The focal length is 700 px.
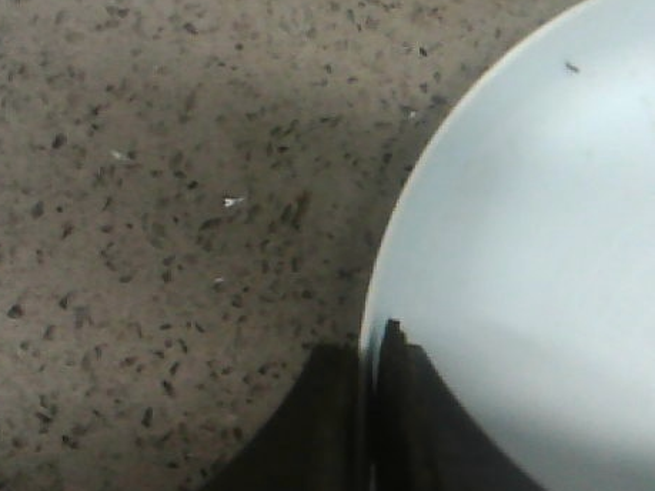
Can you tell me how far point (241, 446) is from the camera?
13.7 cm

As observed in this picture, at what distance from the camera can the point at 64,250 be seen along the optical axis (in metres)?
0.144

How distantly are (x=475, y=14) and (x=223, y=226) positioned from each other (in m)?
0.075

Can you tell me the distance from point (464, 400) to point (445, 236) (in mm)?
34

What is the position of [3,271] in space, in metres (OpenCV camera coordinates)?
(-0.063, 0.005, 0.142)

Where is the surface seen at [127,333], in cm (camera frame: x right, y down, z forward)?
(-3.9, 1.7, 14.1)

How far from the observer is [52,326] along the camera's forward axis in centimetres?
14.1

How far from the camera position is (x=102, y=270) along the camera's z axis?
0.143 metres

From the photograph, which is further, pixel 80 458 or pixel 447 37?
pixel 447 37

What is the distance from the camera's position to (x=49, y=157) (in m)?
0.147

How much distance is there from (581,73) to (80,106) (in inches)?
4.21

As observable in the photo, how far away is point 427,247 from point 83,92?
0.259 ft

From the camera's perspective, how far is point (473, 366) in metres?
0.143

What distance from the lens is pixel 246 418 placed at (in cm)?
13.8

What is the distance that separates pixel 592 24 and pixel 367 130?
0.053 meters

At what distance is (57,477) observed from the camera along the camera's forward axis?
13.5cm

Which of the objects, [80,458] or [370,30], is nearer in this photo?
[80,458]

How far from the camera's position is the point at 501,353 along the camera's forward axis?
0.472 feet

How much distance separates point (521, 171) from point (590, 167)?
0.016 metres

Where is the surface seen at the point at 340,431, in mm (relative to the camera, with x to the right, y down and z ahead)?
(2, 24, 91)
